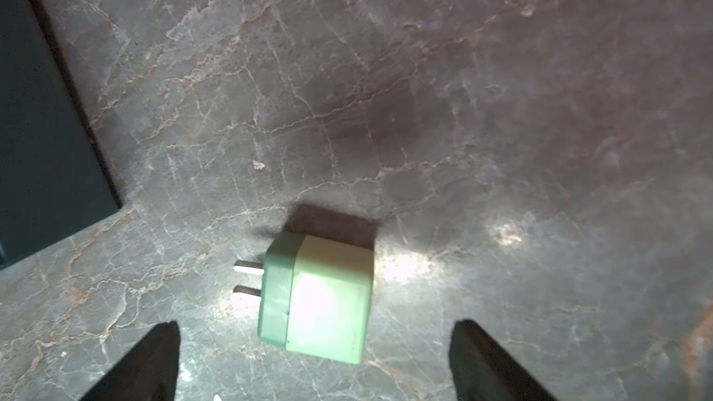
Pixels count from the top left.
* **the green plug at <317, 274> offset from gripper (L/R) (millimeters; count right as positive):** 2
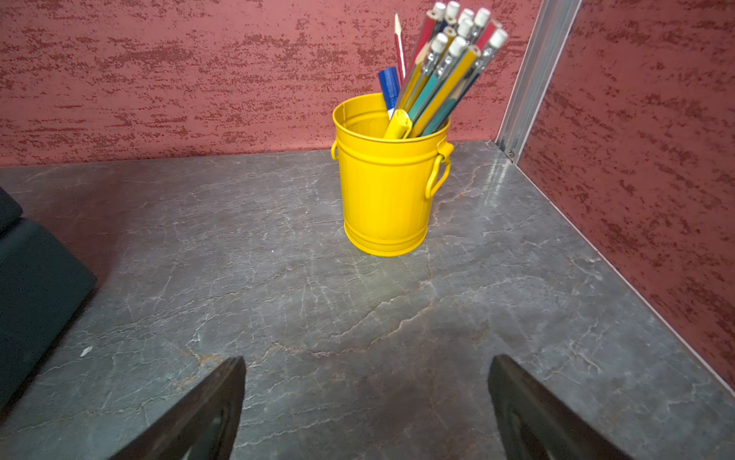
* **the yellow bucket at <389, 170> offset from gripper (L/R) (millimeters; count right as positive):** 18
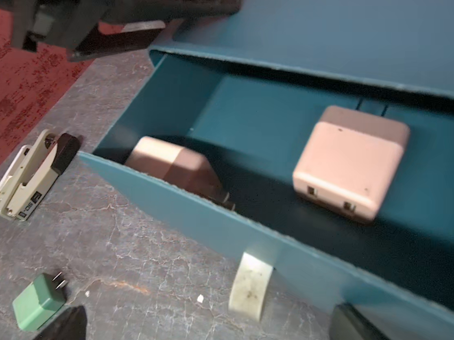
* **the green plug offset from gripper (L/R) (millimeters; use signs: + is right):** -191
